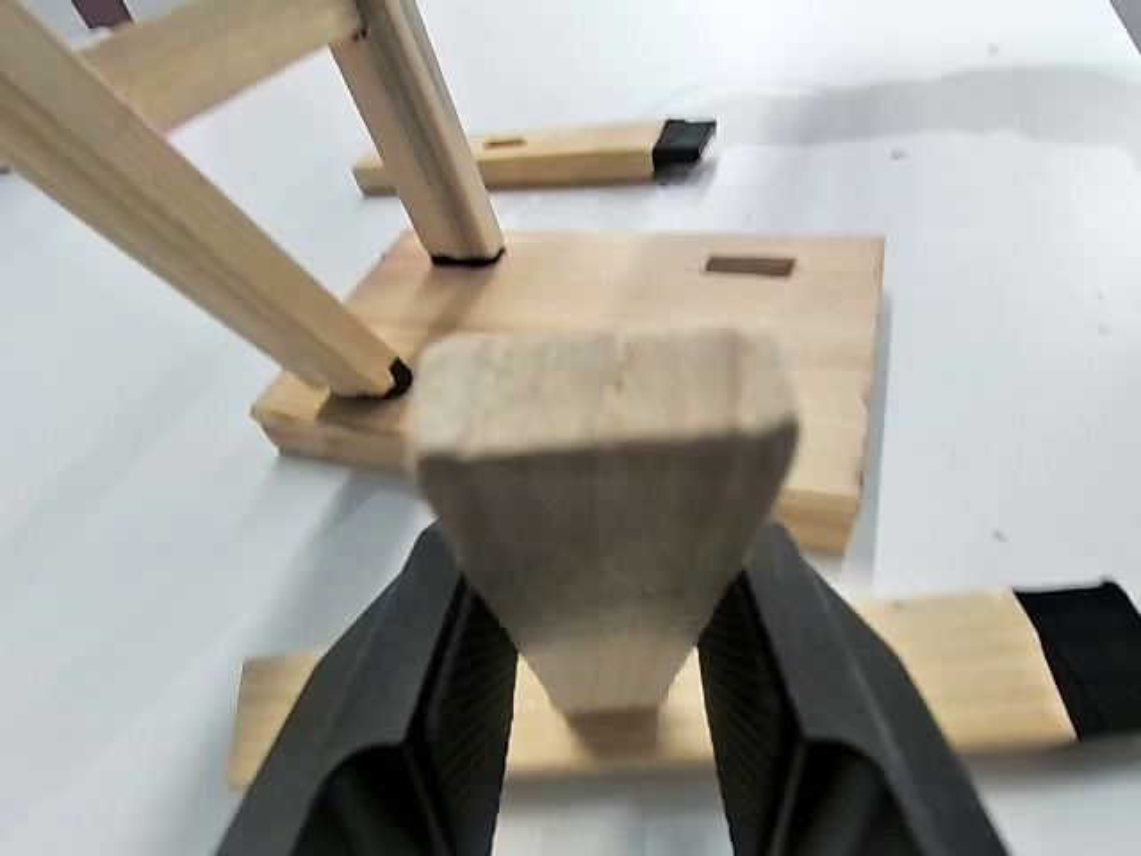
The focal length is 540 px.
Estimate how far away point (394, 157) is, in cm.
22.6
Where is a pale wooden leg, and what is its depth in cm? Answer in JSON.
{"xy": [73, 138], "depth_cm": 11.5}
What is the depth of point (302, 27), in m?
0.17
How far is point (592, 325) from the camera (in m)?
0.21
